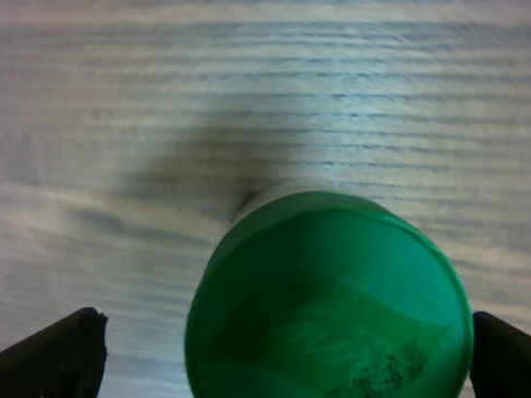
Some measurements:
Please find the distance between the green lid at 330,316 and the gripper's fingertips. approx. 1.1 in
